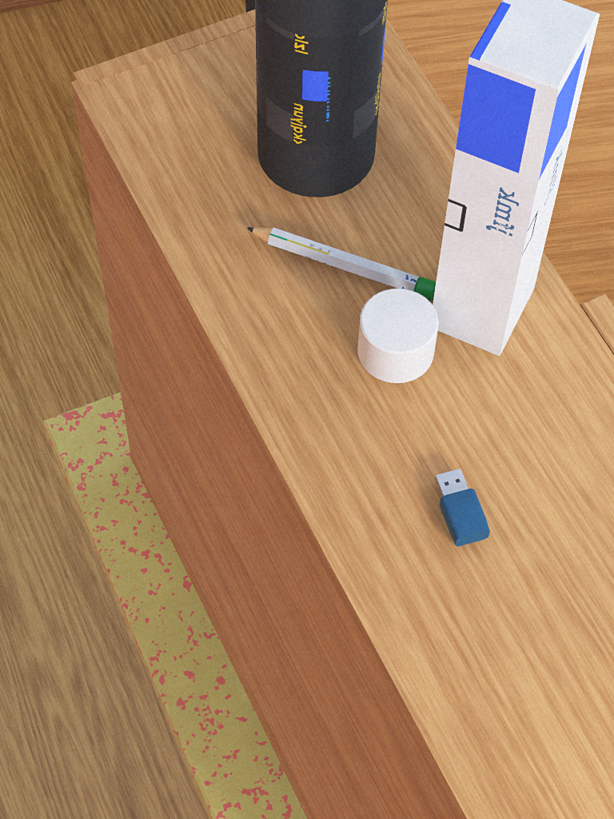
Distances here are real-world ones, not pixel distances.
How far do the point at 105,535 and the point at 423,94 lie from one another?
46.5cm

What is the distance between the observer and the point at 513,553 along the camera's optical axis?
735mm

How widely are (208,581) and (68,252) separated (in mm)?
1434

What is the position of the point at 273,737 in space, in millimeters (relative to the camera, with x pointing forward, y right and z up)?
(1095, -22, -217)

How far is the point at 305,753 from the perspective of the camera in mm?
1000

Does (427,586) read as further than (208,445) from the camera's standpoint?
No

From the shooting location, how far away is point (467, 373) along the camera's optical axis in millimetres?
781

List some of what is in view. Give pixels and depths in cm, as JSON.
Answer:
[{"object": "cylinder", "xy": [397, 335], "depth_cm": 75.8}, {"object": "pencil", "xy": [345, 261], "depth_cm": 80.1}]

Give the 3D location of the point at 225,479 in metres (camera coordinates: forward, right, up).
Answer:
(0.891, -0.044, -0.038)

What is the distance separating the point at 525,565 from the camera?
0.73m

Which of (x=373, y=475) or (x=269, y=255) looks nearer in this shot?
(x=373, y=475)

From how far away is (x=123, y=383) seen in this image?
111.3 centimetres

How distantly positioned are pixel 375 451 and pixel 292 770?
38.4 centimetres

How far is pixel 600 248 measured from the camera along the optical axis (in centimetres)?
117.1

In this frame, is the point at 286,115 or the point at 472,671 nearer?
the point at 472,671

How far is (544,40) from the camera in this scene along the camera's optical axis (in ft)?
2.08

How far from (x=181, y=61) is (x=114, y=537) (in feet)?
1.41

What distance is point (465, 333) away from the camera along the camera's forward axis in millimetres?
782
